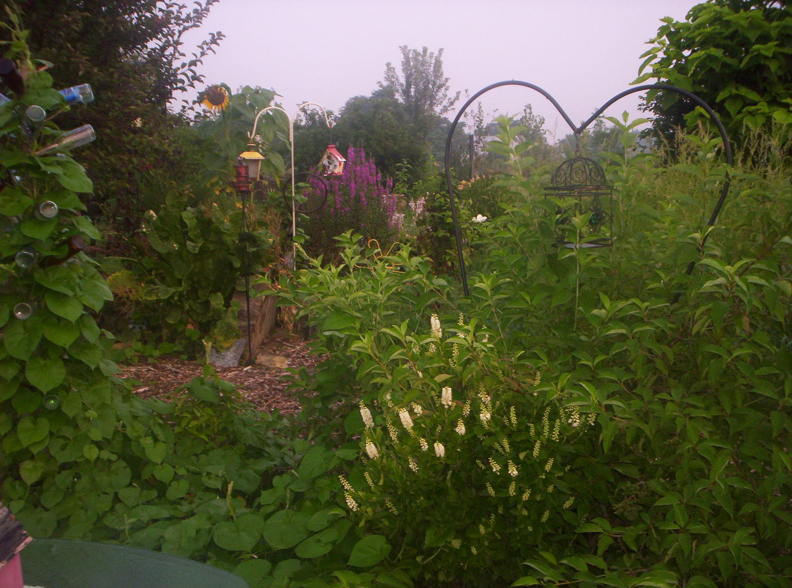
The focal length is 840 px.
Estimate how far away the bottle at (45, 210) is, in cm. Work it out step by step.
Edge pixels: (35, 210), (59, 210)
Real size ≈ 9.0 cm
Size in pixels = 59 - 35 = 24 px
Distance from the camera = focal length * real size / size in pixels = 840 * 9.0 / 24 = 315.0 cm
